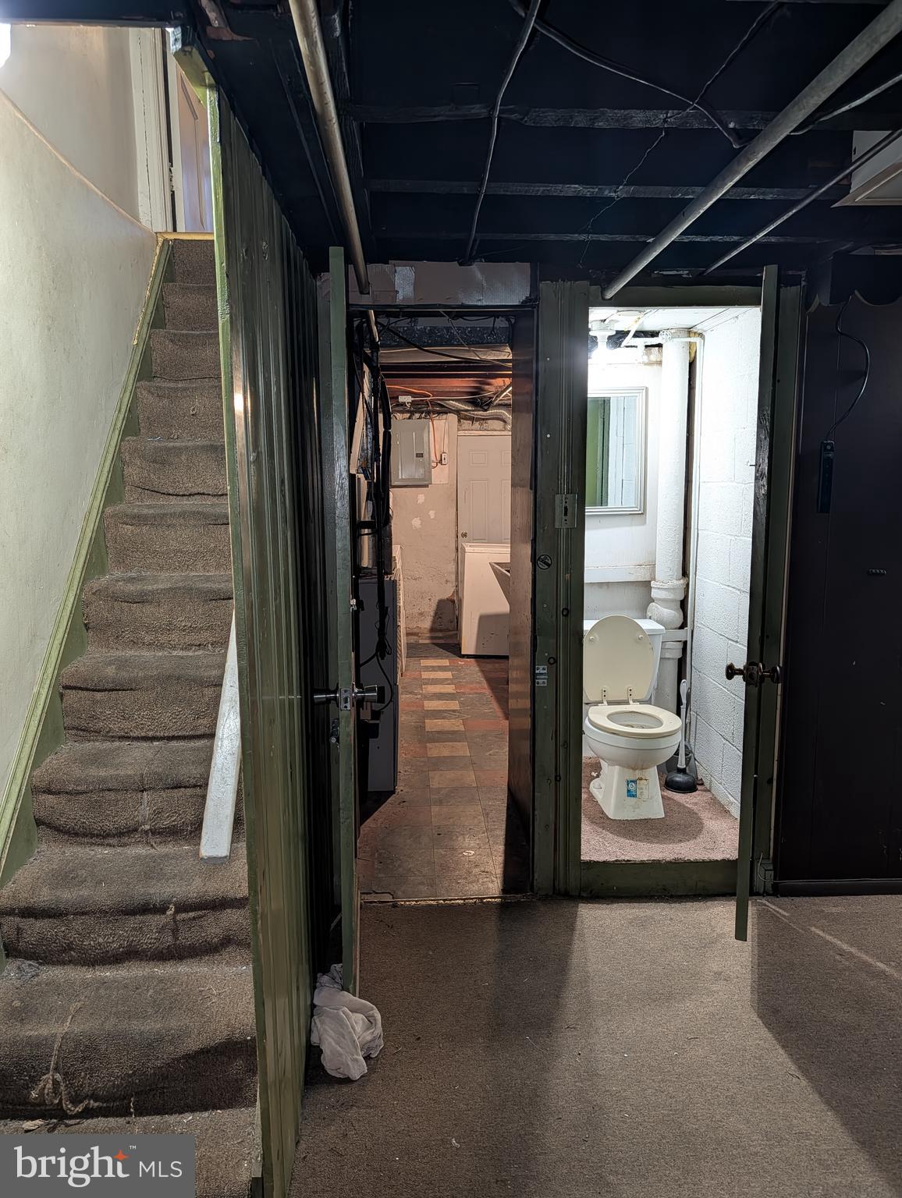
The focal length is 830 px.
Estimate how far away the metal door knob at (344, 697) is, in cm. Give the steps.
Endpoints: (312, 701), (386, 694)
Real size: about 20.4 cm
Apparent size = sqrt((386 - 312)^2 + (701 - 694)^2) = 74 px
Distance from the camera = focal length * real size / apparent size = 830 * 20.4 / 74 = 228.8 cm
